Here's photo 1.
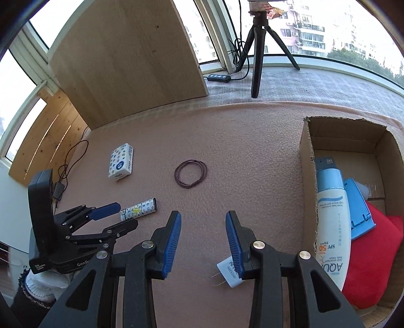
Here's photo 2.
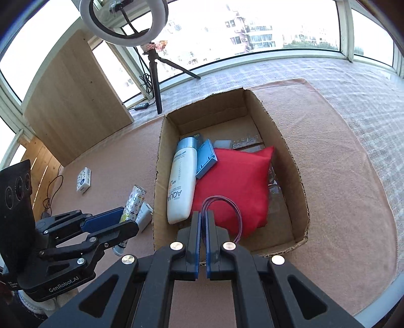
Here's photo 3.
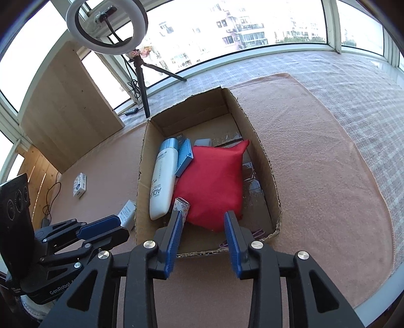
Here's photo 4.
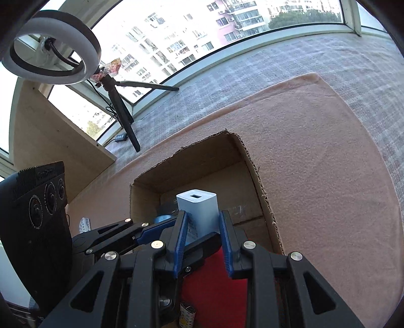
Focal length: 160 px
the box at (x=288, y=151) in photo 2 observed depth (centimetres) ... 15.9
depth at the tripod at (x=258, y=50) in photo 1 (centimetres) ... 22.2
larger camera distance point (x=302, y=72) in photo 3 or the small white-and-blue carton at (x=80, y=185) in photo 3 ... small white-and-blue carton at (x=80, y=185) in photo 3
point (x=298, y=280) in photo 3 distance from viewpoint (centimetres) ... 5.1
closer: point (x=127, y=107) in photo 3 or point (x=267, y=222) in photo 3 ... point (x=267, y=222) in photo 3
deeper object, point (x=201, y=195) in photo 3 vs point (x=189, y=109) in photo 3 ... point (x=189, y=109) in photo 3
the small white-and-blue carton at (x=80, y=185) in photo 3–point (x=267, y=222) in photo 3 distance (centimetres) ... 50.9
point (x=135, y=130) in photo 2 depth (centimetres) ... 42.5
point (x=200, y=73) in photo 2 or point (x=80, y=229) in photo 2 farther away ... point (x=200, y=73) in photo 2
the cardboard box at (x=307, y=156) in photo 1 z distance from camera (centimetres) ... 15.3
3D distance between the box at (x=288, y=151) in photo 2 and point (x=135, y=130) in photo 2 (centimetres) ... 41.6
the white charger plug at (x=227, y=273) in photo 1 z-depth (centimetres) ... 14.7
